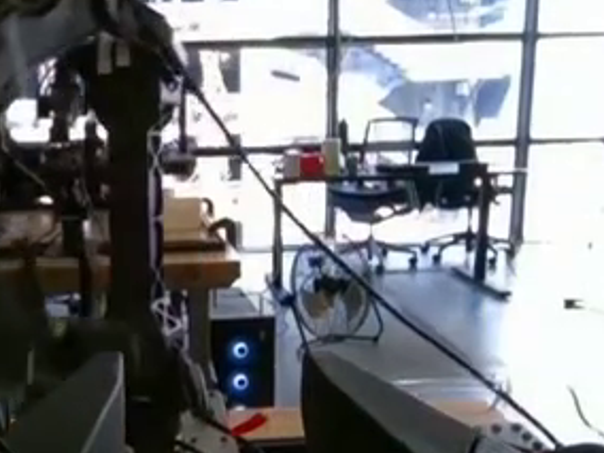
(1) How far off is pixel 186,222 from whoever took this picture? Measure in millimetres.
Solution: 1834 mm
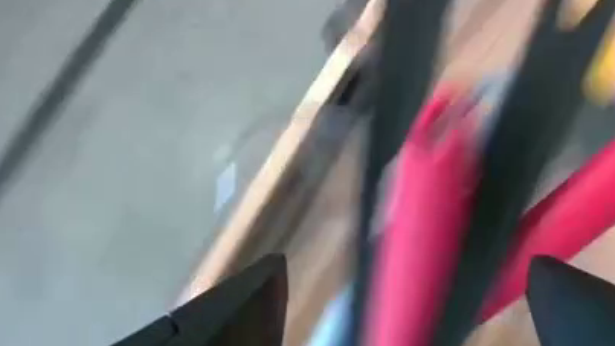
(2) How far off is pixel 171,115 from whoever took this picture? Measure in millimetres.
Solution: 1430 mm
